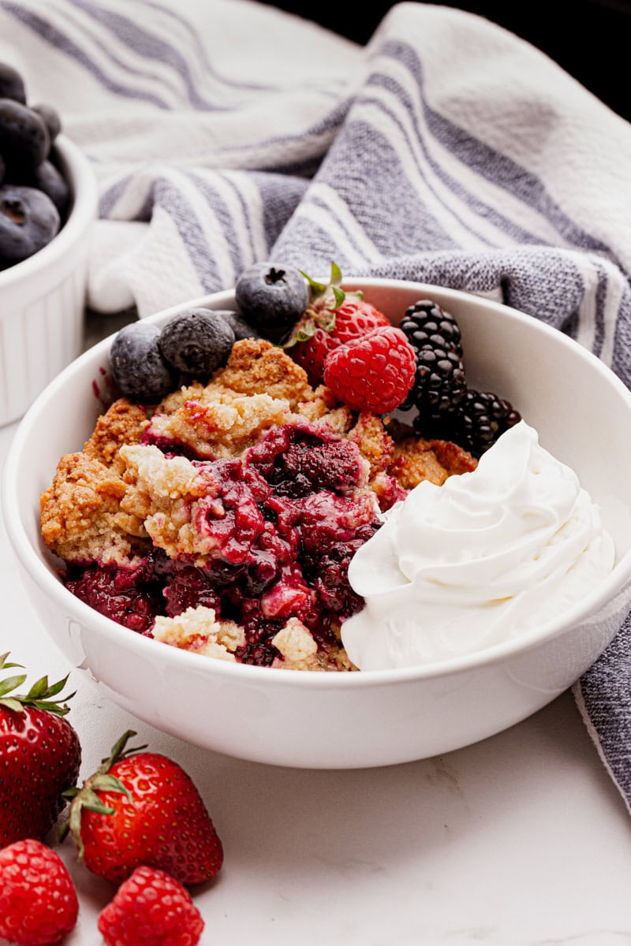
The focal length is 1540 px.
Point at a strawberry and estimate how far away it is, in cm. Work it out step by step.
Location: (143, 819)
Endpoints: (84, 783), (222, 862)
Apparent span = √((222 - 84)² + (862 - 783)²) = 159 px
True span ≈ 3.2 cm
Depth = focal length · true span / apparent span = 1540 · 3.2 / 159 = 31.0 cm
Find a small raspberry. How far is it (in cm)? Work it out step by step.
Location: (371, 370)
Endpoints: (331, 389), (413, 350)
Apparent span = √((413 - 331)² + (389 - 350)²) = 91 px
True span ≈ 2.2 cm
Depth = focal length · true span / apparent span = 1540 · 2.2 / 91 = 37.2 cm
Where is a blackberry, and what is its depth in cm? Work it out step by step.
Location: (434, 361)
Endpoints: (427, 299), (439, 420)
Apparent span = √((439 - 427)² + (420 - 299)²) = 122 px
True span ≈ 3.0 cm
Depth = focal length · true span / apparent span = 1540 · 3.0 / 122 = 37.9 cm
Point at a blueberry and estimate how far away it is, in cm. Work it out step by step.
Location: (271, 297)
Endpoints: (259, 263), (285, 333)
Apparent span = √((285 - 259)² + (333 - 263)²) = 75 px
True span ≈ 1.9 cm
Depth = focal length · true span / apparent span = 1540 · 1.9 / 75 = 39.0 cm
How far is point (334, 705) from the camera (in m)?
0.304
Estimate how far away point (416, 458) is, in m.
0.378
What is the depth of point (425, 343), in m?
0.383
